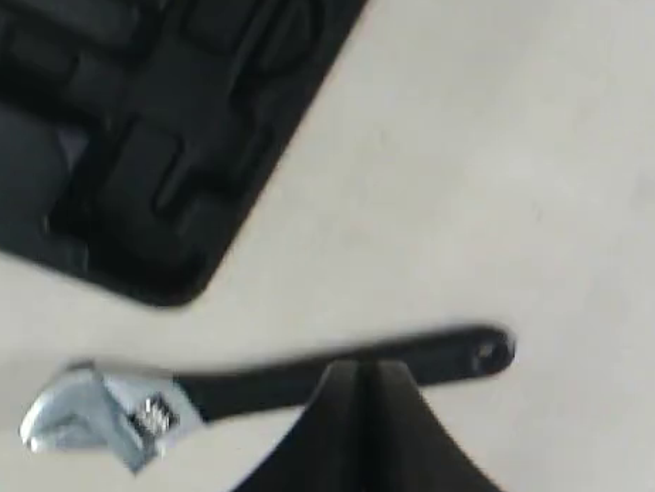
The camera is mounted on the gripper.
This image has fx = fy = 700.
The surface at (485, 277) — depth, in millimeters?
The camera is 284 millimeters from the surface at (485, 277).
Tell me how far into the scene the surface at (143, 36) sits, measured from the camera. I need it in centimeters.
Somewhere near 21.4 centimeters.
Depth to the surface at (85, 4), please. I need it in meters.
Depth: 0.208 meters.
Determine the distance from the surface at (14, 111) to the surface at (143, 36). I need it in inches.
About 1.7 inches.
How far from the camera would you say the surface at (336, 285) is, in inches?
Around 10.7 inches.
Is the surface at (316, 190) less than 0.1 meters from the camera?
no
